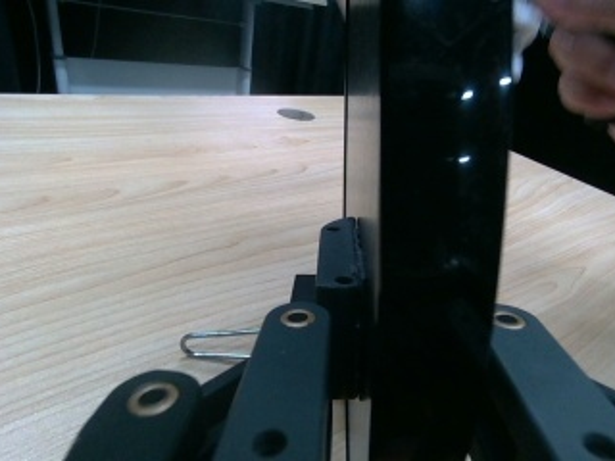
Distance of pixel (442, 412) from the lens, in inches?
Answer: 2.4 inches
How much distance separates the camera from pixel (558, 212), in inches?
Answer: 16.1 inches
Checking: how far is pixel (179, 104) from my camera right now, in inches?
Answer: 19.8 inches
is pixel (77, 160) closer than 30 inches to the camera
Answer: yes
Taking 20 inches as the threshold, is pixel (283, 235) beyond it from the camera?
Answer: no
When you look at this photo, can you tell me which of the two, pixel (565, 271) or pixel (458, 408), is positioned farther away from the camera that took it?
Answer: pixel (565, 271)
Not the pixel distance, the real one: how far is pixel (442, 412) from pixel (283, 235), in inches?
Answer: 9.3 inches
